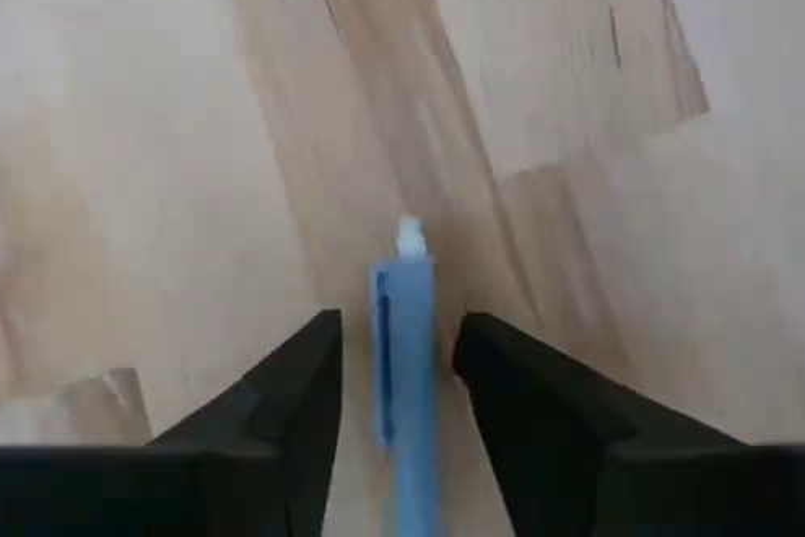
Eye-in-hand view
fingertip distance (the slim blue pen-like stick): 7 millimeters
